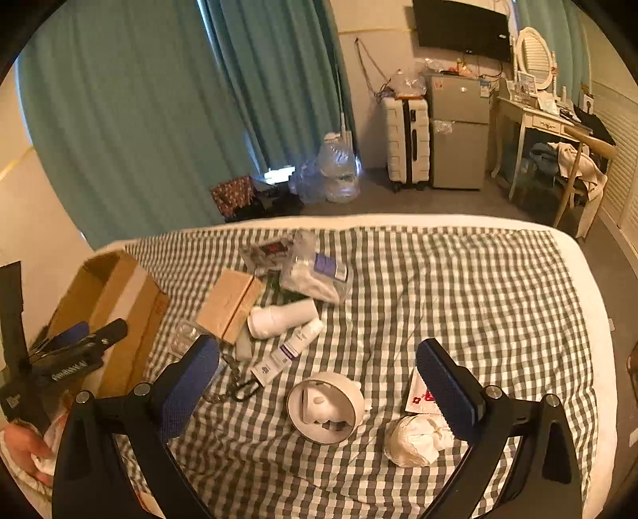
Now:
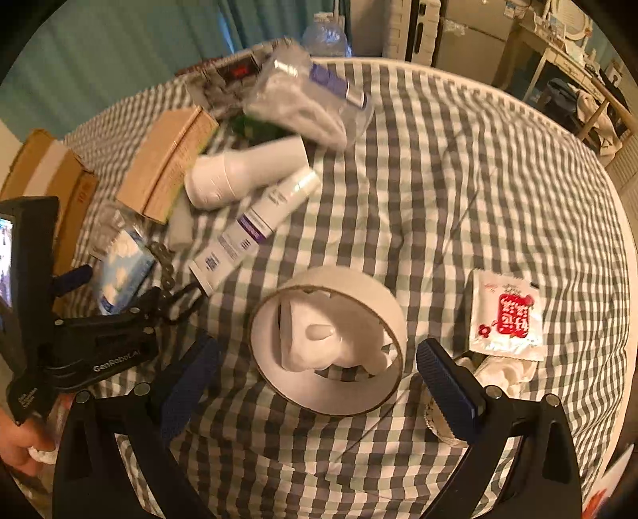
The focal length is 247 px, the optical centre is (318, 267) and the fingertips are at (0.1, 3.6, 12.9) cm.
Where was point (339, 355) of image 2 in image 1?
[331, 413]
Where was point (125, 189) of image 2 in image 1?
[203, 318]
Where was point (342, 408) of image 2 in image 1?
[335, 442]
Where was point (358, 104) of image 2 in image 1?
[343, 279]
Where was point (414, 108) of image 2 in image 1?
[382, 267]
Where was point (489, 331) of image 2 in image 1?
[419, 400]
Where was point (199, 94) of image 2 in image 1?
[248, 258]
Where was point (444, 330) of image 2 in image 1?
[395, 402]
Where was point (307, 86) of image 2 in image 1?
[313, 272]
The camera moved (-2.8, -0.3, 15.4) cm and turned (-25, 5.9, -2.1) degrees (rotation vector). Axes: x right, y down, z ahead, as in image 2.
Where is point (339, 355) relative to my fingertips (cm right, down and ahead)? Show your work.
Same point in image 1: (331, 413)
Lens distortion: too large to triangulate
Depth by eye ≈ 13.2 cm
Right of the camera ≈ 1.2 cm
Down from the camera ≈ 4.9 cm
Offset = (right, down, depth) - fingertips = (1.2, 4.9, 13.2) - (0.1, 3.6, 12.9) = (1.1, 1.3, 0.3) cm
Between the fingers? maybe
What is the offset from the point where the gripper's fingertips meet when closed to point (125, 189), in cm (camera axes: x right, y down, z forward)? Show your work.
Same point in image 1: (203, 318)
Lens distortion: too large to triangulate
Depth by eye ≈ 16.9 cm
Right of the camera ≈ -18.1 cm
Down from the camera ≈ -7.3 cm
Offset = (right, down, depth) - fingertips = (-18.1, -7.3, 16.9) - (0.1, 3.6, 12.9) = (-18.2, -10.9, 4.0) cm
Between the fingers? no
